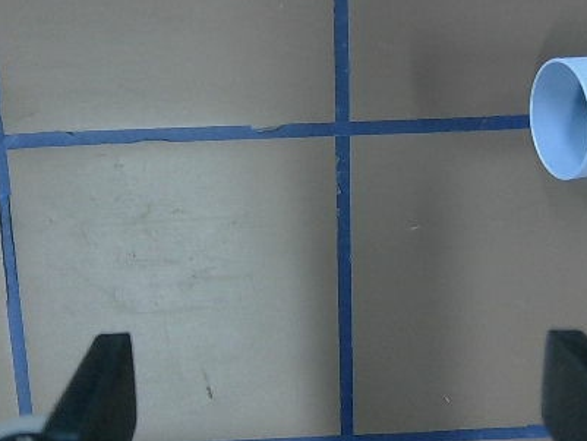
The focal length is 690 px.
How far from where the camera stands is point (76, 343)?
506 millimetres

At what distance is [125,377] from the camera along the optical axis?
139 mm

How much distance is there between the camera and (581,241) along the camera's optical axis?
0.500 metres

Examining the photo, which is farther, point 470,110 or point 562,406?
point 470,110

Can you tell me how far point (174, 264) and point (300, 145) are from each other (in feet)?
0.408

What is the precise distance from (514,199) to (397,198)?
0.277 ft

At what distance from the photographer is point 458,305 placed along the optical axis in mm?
508

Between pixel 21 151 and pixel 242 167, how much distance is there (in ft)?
0.504

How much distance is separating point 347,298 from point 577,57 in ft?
0.739

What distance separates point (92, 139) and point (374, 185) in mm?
199

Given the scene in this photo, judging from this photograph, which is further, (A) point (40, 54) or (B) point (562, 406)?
(A) point (40, 54)

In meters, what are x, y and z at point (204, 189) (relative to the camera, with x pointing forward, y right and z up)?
(0.482, -0.063, 0.022)

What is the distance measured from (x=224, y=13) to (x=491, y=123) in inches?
7.86

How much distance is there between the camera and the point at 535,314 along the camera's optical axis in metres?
0.511

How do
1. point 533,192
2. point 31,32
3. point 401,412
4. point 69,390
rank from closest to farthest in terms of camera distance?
point 69,390, point 31,32, point 533,192, point 401,412

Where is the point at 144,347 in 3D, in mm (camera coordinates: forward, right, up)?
(508, -110, -93)

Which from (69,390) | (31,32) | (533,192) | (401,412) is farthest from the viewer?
(401,412)

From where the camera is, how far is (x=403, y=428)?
53.0 centimetres

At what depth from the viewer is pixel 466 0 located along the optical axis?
45.8cm

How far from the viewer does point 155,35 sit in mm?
456

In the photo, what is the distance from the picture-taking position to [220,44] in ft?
1.505

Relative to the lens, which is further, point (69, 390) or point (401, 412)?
point (401, 412)

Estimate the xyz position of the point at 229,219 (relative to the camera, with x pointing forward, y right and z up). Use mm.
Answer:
(487, -46, 1)
